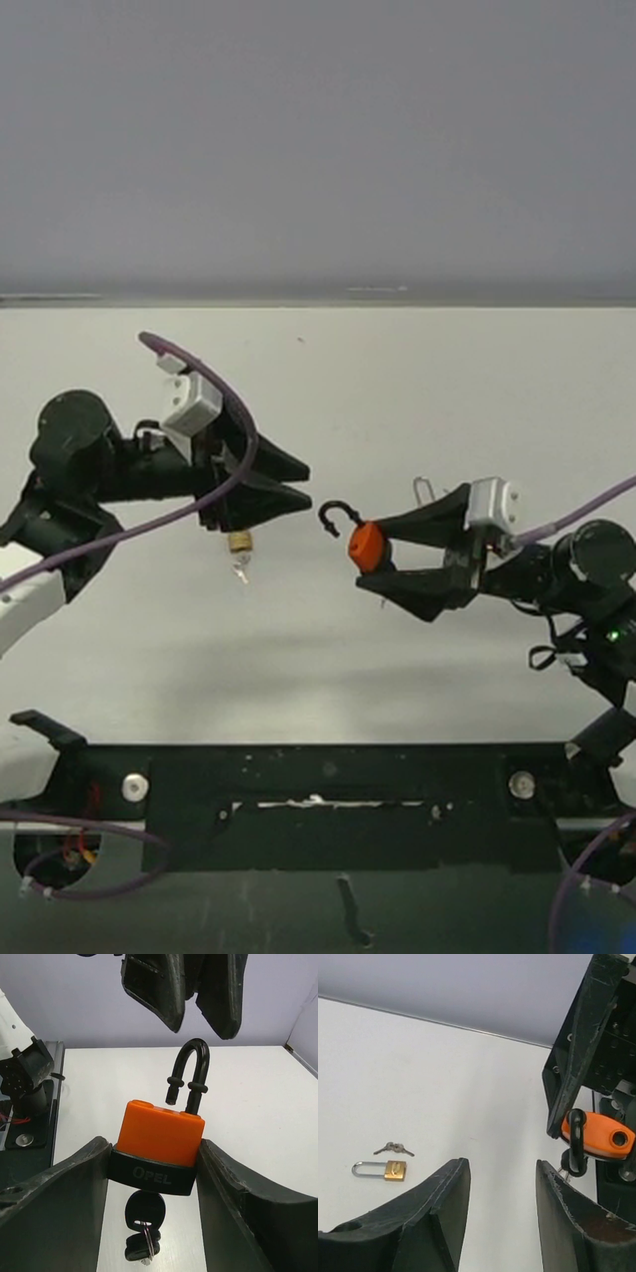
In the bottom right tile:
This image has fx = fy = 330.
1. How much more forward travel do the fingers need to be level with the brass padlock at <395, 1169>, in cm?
17
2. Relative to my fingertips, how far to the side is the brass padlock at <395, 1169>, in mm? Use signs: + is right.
-165
